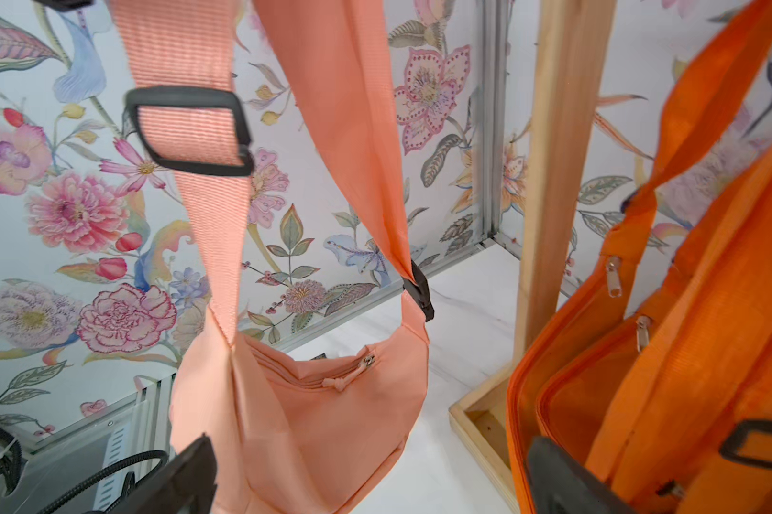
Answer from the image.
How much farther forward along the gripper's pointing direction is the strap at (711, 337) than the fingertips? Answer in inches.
2.0

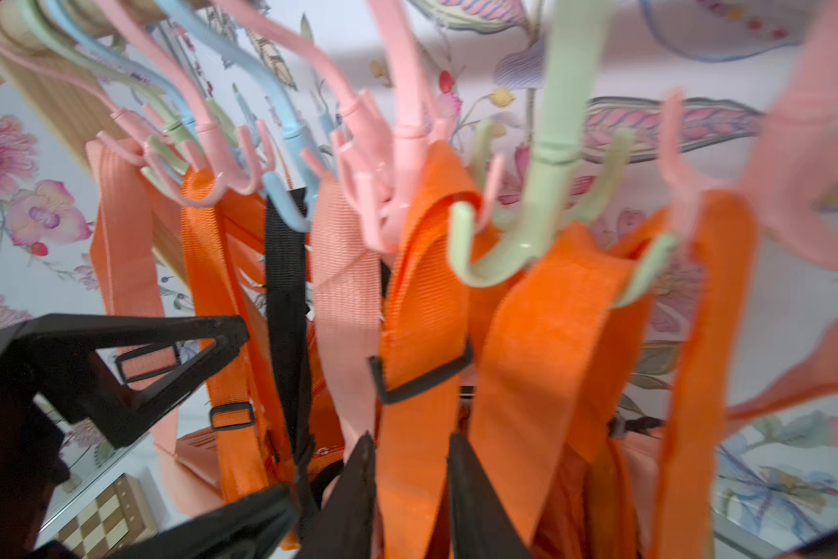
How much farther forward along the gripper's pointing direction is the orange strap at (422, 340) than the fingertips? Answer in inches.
1.5

